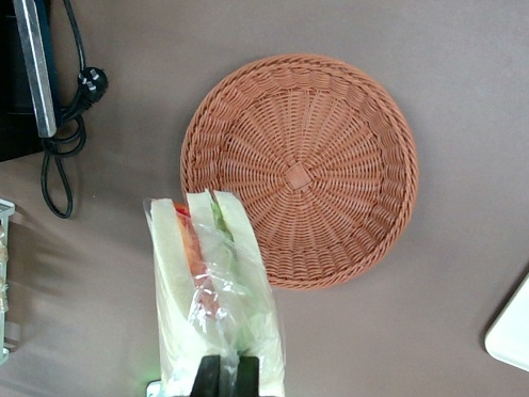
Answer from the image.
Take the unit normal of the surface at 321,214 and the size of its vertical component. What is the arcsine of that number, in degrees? 87 deg
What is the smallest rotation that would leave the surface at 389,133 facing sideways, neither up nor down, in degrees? 30 deg
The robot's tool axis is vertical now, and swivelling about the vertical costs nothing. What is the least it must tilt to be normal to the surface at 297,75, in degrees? 56 deg
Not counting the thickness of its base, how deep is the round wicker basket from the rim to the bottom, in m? 0.042 meters
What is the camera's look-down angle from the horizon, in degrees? 71 deg
